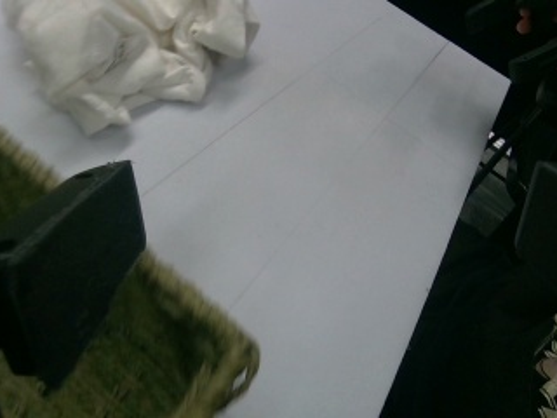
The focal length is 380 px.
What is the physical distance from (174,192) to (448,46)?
0.46 m

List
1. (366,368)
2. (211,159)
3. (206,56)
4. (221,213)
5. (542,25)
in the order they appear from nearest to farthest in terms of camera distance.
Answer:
(366,368) < (221,213) < (211,159) < (206,56) < (542,25)

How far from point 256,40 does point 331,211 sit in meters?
0.21

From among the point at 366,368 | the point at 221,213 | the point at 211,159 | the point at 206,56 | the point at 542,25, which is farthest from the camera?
the point at 542,25

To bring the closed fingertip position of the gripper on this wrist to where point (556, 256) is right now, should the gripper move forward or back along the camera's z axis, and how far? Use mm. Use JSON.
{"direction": "back", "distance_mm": 32}

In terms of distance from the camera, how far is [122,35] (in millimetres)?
256

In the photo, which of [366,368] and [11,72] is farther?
[11,72]

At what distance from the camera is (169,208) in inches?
10.01

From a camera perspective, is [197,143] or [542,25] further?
[542,25]

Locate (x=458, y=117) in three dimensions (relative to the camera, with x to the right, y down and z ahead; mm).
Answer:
(210, -107, 426)

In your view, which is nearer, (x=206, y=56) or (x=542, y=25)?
(x=206, y=56)

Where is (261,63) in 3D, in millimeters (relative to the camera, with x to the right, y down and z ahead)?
(-16, -142, 372)

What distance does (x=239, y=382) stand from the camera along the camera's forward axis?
0.10 m

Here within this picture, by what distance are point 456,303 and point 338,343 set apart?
146 millimetres

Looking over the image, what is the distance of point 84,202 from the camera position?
70 millimetres

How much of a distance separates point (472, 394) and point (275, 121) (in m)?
0.26

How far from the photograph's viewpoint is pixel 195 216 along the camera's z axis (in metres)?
0.26

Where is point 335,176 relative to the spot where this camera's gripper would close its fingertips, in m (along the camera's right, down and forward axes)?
(0.035, -0.022, 0.208)

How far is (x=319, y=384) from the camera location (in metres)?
0.22

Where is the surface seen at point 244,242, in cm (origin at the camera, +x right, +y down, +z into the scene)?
(-2.2, 2.3, 25.6)

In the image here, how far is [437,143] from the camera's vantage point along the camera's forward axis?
1.266ft

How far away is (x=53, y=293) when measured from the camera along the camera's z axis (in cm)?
6.3

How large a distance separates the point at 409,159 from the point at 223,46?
19.6 centimetres

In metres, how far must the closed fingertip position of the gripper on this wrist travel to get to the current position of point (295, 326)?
0.15

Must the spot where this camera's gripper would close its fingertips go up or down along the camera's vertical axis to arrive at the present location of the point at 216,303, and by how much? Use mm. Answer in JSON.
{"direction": "down", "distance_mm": 61}

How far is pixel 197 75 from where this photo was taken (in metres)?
0.30

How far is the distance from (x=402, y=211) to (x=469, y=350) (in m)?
0.12
